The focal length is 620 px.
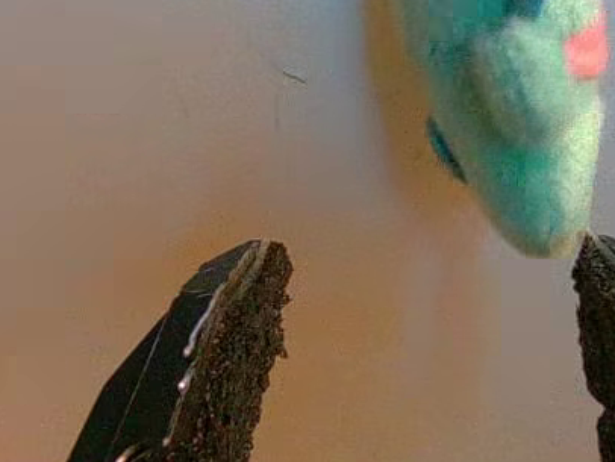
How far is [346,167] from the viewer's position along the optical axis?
150 millimetres

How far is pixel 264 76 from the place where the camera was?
154mm

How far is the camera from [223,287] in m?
0.094

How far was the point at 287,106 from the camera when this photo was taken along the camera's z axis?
0.154 meters

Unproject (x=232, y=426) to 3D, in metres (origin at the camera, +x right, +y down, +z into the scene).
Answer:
(-0.010, 0.027, 0.090)

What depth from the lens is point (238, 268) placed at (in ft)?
0.332

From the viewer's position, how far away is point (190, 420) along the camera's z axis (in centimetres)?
7.9

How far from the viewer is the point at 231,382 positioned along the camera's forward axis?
0.293 ft

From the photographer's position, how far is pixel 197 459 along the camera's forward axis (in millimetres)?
78

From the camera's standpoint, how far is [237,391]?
0.092 metres

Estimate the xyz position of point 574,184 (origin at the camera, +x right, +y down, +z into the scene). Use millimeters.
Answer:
(48, -8, 107)

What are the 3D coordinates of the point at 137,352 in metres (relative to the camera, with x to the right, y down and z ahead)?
(-0.022, 0.016, 0.085)
